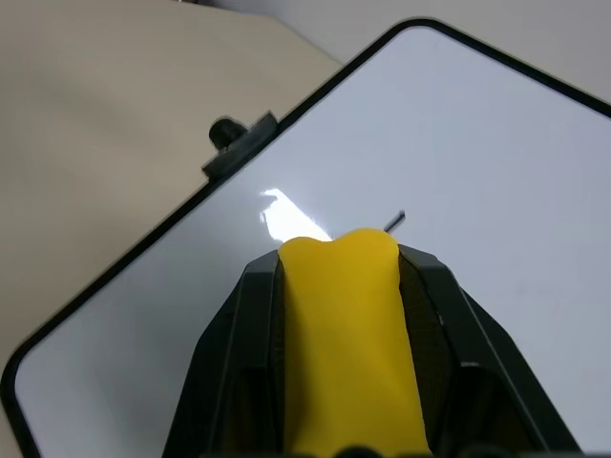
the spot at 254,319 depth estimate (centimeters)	7
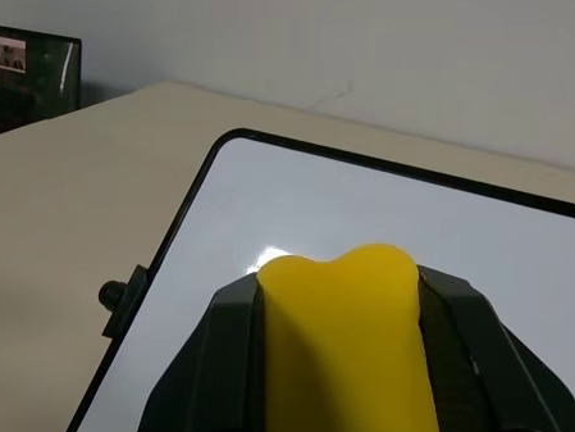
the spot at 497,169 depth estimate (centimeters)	51
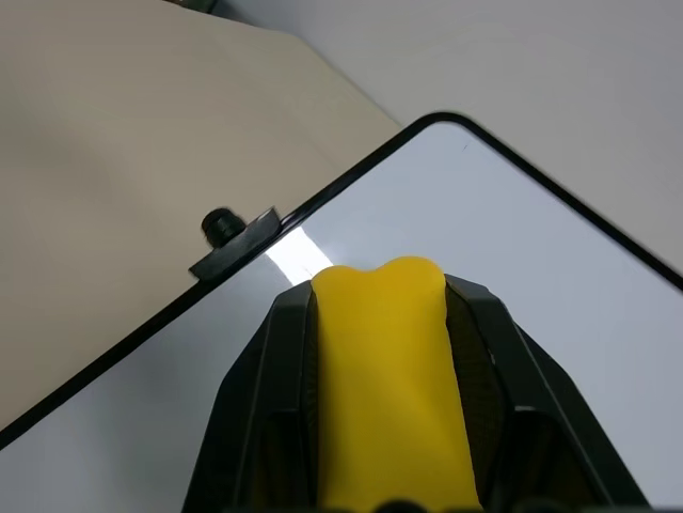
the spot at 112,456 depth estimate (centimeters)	11
